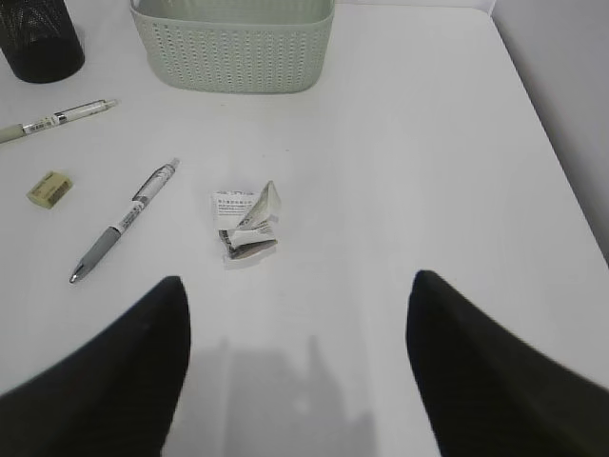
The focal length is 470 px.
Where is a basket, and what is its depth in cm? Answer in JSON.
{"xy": [233, 48], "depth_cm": 47.0}
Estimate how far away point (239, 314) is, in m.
0.363
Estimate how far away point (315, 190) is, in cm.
44.2
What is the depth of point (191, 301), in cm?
36.8
